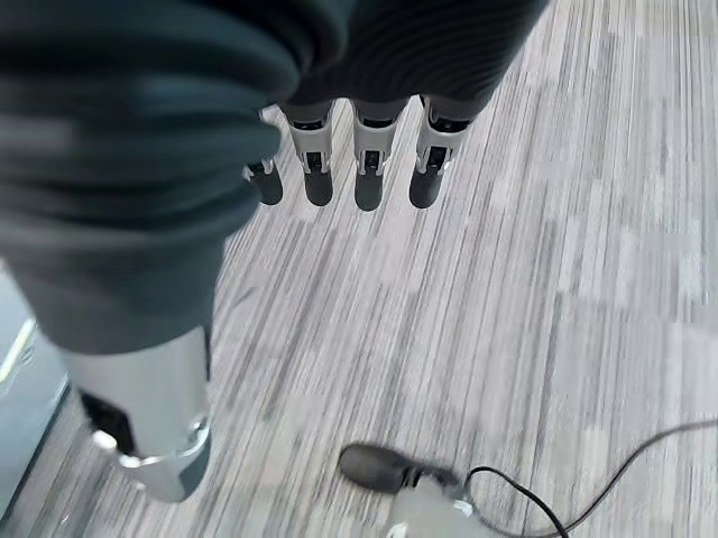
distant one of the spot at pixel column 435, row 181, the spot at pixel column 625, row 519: The spot at pixel column 625, row 519.
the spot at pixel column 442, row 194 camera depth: 27.7 inches.
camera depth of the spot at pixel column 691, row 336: 23.7 inches.
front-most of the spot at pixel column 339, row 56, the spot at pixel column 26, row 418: The spot at pixel column 339, row 56.
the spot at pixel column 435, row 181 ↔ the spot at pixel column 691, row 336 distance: 28.4 inches.
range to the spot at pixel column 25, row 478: 21.9 inches.
